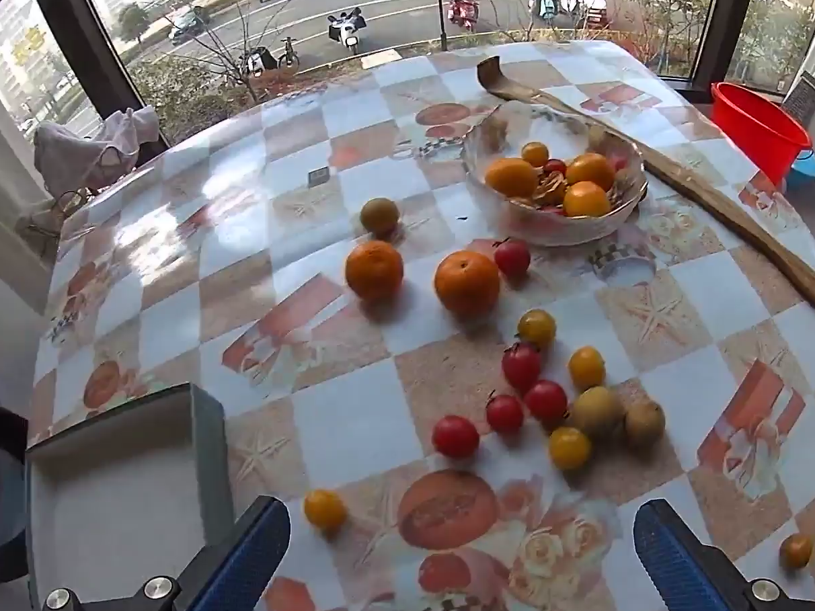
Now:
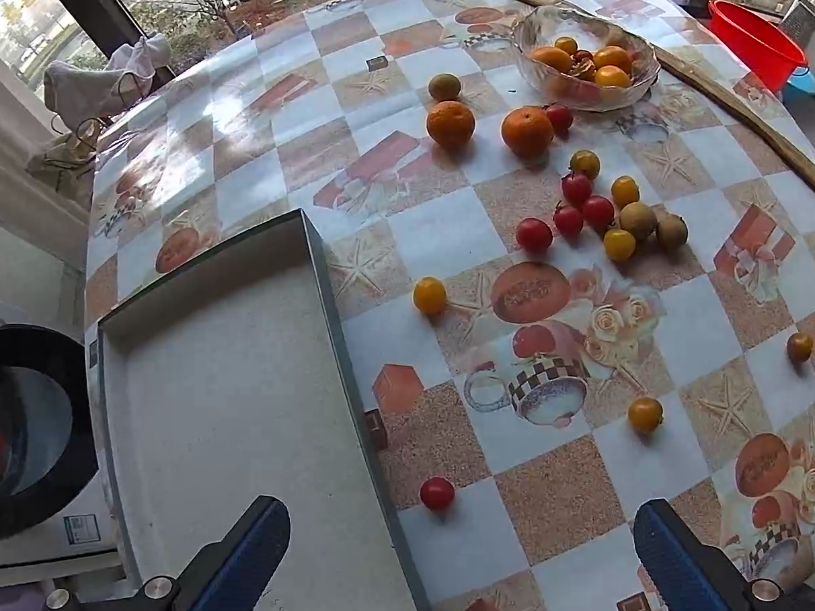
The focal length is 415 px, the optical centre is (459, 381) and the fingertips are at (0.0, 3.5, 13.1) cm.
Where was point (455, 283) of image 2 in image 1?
[357, 492]
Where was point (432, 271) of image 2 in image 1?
[332, 473]
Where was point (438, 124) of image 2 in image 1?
[357, 273]
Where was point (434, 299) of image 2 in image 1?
[328, 514]
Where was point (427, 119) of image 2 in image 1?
[345, 266]
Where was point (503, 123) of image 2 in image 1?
[437, 272]
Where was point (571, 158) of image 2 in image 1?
[519, 321]
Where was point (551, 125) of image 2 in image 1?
[499, 272]
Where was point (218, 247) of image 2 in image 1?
[121, 406]
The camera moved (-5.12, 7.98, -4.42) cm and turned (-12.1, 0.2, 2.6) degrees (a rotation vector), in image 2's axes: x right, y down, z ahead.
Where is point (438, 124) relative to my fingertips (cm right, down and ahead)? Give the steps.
Same point in image 1: (357, 273)
Lens distortion: noticeable, but triangulation still works here
With the camera's turn undone = (357, 273) rotated by (12.1, -0.2, -2.6) degrees = (340, 178)
Disparity in x = 340 − 438 = -98 px
Pixels from centre = 340 − 459 = -119 px
Depth = (focal length × move right − pixels from centre × move ahead) / disparity = (415 × (-5.12) − (-119) × (-4.42)) / (-98) = (-2124.8 − 525.98) / (-98) = -2650.78 / (-98) = 27.0 cm
Right of the camera ≈ -1.6 cm
Down from the camera ≈ -19.4 cm
Offset = (right, down, depth) − fingertips = (-1.6, -19.4, 27.0) − (0.0, 3.5, 13.1) = (-1.6, -22.9, 13.9) cm
Between the fingers? no
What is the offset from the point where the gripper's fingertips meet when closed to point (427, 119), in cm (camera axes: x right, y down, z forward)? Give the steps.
Same point in image 1: (345, 266)
Lens distortion: noticeable, but triangulation still works here
With the camera's turn undone = (345, 266) rotated by (12.1, -0.2, -2.6) degrees = (326, 170)
Disparity in x = 326 − 427 = -101 px
Pixels from centre = 326 − 459 = -133 px
Depth = (focal length × move right − pixels from centre × move ahead) / disparity = (415 × (-5.12) − (-133) × (-4.42)) / (-101) = (-2124.8 − 587.86) / (-101) = -2712.66 / (-101) = 26.9 cm
Right of the camera ≈ -2.4 cm
Down from the camera ≈ -19.8 cm
Offset = (right, down, depth) − fingertips = (-2.4, -19.8, 26.9) − (0.0, 3.5, 13.1) = (-2.4, -23.3, 13.8) cm
Between the fingers? no
